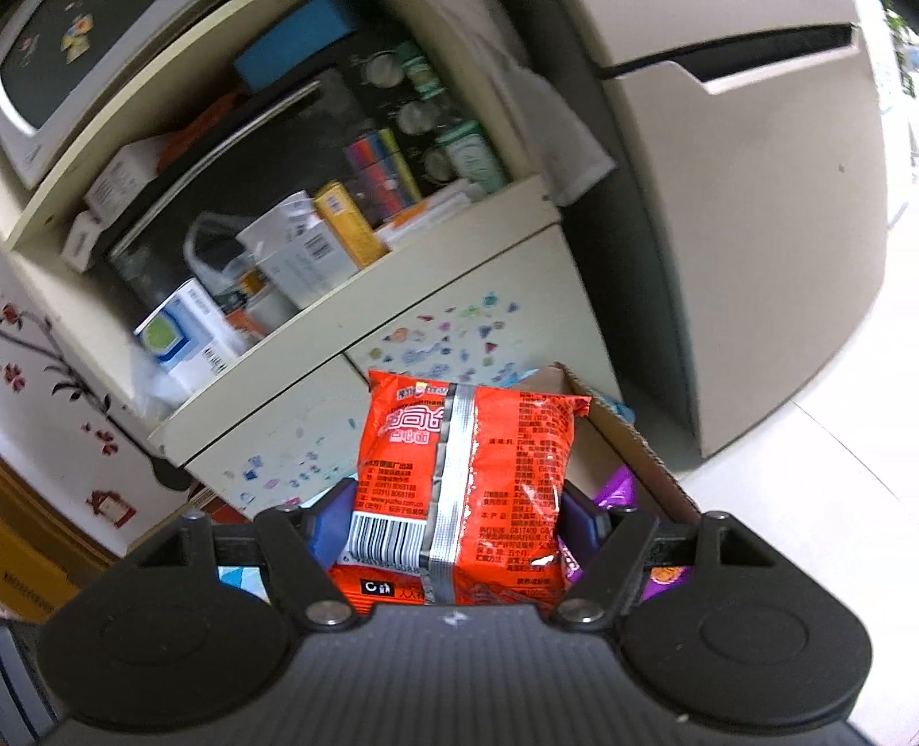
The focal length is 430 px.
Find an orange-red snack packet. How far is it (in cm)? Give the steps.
Position in the image: (460, 470)
Edge pixels: (358, 488), (557, 515)
Apparent size = sqrt((557 - 358)**2 + (515 - 488)**2) = 201 px
True size ~ 6.1 cm
Depth = focal length * true size / apparent size = 430 * 6.1 / 201 = 13.0 cm
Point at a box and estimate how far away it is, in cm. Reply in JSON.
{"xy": [301, 255], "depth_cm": 36.9}
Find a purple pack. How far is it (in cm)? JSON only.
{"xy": [620, 493], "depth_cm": 27.8}
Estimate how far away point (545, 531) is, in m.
0.118
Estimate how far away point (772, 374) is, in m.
0.496
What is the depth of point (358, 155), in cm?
40.8
